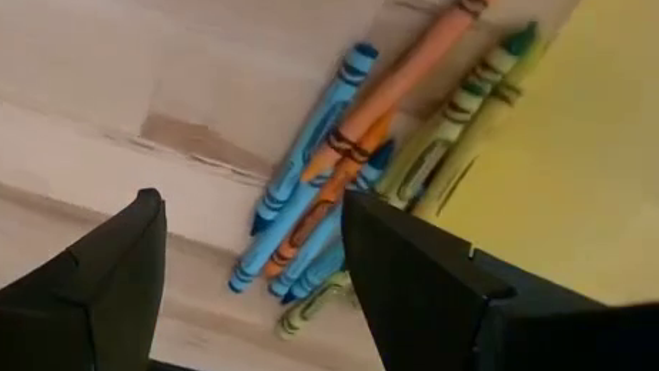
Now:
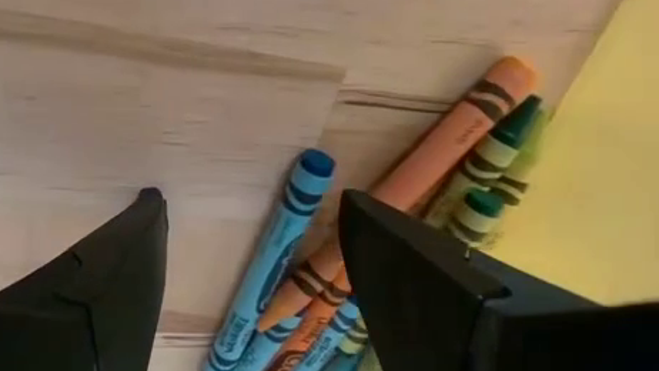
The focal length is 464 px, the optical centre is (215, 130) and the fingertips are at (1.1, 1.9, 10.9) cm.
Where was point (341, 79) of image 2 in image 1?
out of view
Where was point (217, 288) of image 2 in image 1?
[282, 135]
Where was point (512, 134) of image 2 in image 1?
[515, 48]
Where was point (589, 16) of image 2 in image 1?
out of view
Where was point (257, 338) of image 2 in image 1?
[301, 184]
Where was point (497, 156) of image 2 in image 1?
[500, 61]
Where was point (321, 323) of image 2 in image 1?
[347, 178]
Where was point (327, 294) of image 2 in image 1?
[353, 153]
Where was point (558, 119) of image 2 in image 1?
[552, 43]
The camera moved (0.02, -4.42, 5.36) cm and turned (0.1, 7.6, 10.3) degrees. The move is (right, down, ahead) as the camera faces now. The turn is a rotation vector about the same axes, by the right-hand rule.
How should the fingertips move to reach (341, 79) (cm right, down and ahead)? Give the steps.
In image 1: out of view, so can't triangulate
Depth by eye ≈ 10.3 cm
Right of the camera = (x - centre x) · depth / focal length = (341 - 215) · 10.3 / 464 = 2.8 cm
Down from the camera = (y - centre y) · depth / focal length = (79 - 130) · 10.3 / 464 = -1.1 cm
From the fingertips = (right, down, depth) - fingertips = (2.8, -1.1, 10.3) - (1.1, 1.9, 10.9) = (1.7, -3.0, -0.6) cm
Would closing now pinch that exact spot? no
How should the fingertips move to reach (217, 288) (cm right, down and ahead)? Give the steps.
In image 1: (282, 135)
Lens distortion: small
Without the rotation = (282, 135) rotated by (-0.1, -7.6, -10.3) degrees = (220, 129)
Parallax in y = 129 - 288 = -159 px
Pixels from centre = 129 - 130 = -1 px
Depth = (focal length · move down - pixels from centre · move ahead) / parallax = (464 · (-4.42) - (-1) · 5.36) / (-159) = (-2050.88 - (-5.36)) / (-159) = -2045.52 / (-159) = 12.9 cm
Right of the camera = (x - centre x) · depth / focal length = (217 - 215) · 12.9 / 464 = 0.1 cm
Down from the camera = (y - centre y) · depth / focal length = (288 - 130) · 12.9 / 464 = 4.4 cm
From the fingertips = (right, down, depth) - fingertips = (0.1, 4.4, 12.9) - (1.1, 1.9, 10.9) = (-1.0, 2.5, 2.0) cm
Would closing now pinch that exact spot? no
